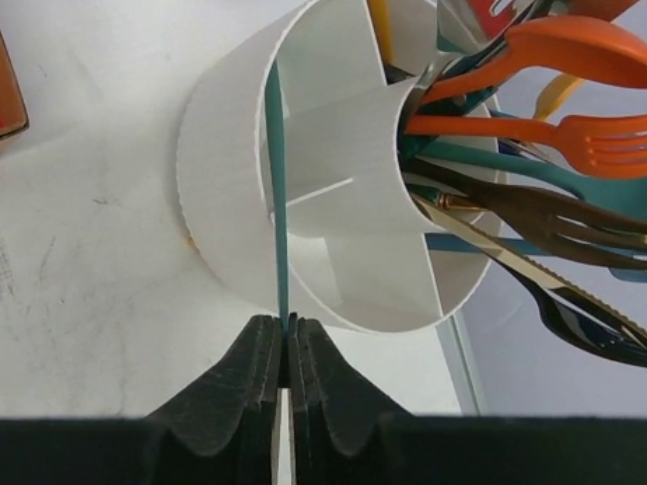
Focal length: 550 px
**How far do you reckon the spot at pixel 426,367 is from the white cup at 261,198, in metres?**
0.238 m.

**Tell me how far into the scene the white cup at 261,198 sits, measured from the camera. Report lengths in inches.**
7.6 in.

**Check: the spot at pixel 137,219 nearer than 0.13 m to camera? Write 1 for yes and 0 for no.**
0

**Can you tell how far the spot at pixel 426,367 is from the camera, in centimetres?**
38.7 cm.

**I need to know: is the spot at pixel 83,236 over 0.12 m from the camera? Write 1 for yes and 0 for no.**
1

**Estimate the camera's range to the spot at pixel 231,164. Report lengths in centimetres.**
20.6 cm.

